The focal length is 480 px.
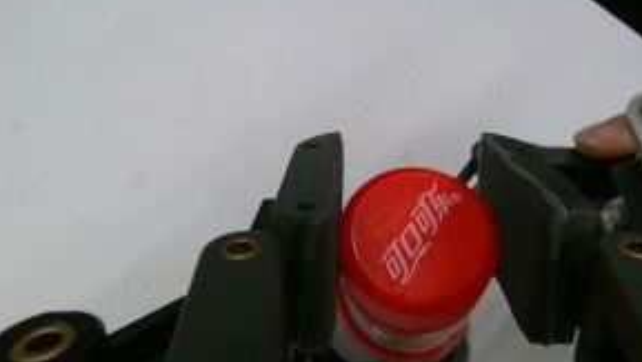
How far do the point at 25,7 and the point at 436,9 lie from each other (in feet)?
0.970

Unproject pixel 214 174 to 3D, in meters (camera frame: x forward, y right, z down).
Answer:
(0.308, -0.065, -0.004)

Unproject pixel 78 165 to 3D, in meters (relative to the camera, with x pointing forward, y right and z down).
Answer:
(0.302, -0.142, -0.009)

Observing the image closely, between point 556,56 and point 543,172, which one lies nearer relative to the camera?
point 543,172

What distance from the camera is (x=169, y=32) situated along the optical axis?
349 mm

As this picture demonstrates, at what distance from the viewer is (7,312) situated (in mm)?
266

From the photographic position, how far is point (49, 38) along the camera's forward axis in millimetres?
338

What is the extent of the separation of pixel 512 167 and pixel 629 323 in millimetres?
38

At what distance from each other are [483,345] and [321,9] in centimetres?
26.6

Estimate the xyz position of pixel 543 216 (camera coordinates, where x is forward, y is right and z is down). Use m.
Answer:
(0.078, 0.038, 0.006)

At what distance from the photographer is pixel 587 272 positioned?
0.074 meters

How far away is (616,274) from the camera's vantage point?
64 mm

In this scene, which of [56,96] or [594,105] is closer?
[56,96]

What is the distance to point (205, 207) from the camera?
0.977 ft

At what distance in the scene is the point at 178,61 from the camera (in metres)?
0.340

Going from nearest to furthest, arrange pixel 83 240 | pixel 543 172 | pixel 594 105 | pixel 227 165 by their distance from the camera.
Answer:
pixel 543 172, pixel 83 240, pixel 227 165, pixel 594 105

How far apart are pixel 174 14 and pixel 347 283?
319 millimetres

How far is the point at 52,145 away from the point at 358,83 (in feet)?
0.647

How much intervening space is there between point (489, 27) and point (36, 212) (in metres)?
0.343

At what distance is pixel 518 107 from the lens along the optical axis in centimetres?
35.1

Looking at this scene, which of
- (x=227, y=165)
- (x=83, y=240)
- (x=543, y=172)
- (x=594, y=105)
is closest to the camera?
(x=543, y=172)

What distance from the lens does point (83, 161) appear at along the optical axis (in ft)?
0.997

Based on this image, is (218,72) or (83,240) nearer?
(83,240)
